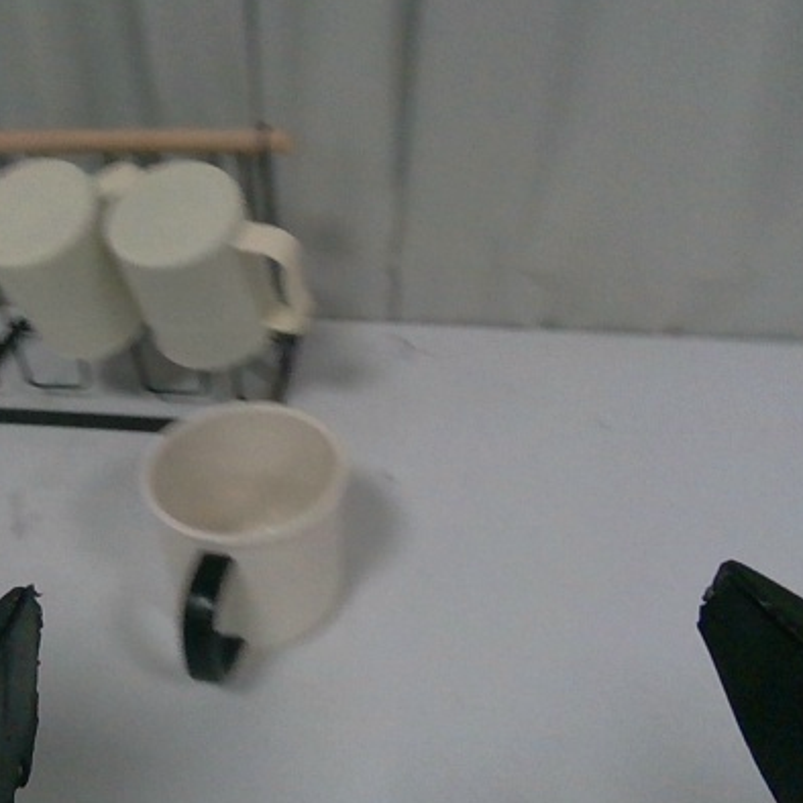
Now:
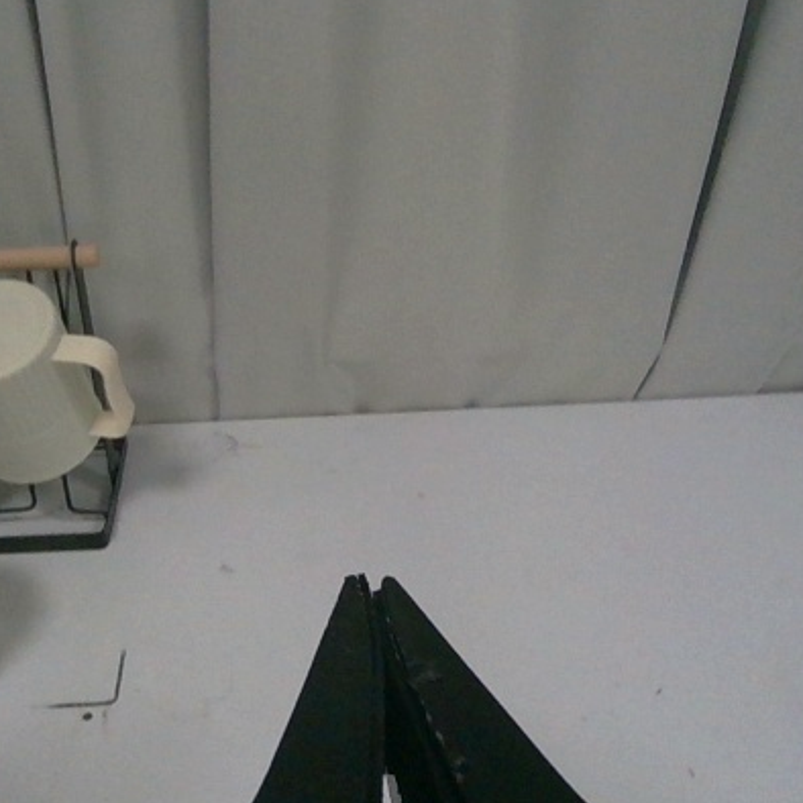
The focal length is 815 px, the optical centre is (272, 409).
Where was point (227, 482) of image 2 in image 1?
[397, 387]
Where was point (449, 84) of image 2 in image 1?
out of view
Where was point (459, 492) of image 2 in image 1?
[648, 426]
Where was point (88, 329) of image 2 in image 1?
[271, 217]
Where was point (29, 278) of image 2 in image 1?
[215, 160]
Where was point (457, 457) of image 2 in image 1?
[651, 388]
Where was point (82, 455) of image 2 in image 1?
[254, 346]
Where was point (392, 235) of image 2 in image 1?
[611, 135]
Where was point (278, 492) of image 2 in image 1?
[449, 403]
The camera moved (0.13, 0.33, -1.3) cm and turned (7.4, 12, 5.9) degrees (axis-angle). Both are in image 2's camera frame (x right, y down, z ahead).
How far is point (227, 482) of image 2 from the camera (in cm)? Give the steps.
Match in image 1: (397, 387)
Lens distortion: small
With the camera's turn undone = (397, 387) rotated by (-7.4, -12, -5.9) degrees = (228, 489)
Shift in y = 489 - 482 = 7 px, too small to triangulate
Estimated depth: about 58.4 cm
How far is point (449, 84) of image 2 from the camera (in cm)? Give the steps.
Match in image 1: out of view, so can't triangulate
Estimated depth: about 50.6 cm
